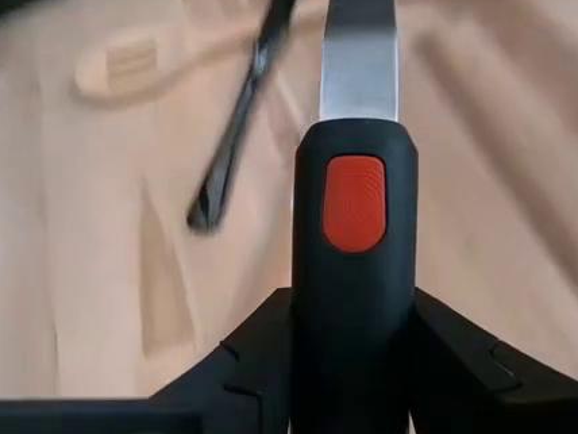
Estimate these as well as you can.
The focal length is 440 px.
Along the viewing direction, how far away is pixel (x=151, y=100)?
(a) 32.4 cm (b) 54.1 cm
(a) 32.4 cm
distance from camera to pixel (x=574, y=207)?
(a) 42.0 cm (b) 21.5 cm (c) 11.0 cm (d) 5.6 cm
(b) 21.5 cm
Depth check: which is nearer the camera, pixel (x=516, y=269) or pixel (x=200, y=25)?
(a) pixel (x=200, y=25) (b) pixel (x=516, y=269)
(b) pixel (x=516, y=269)
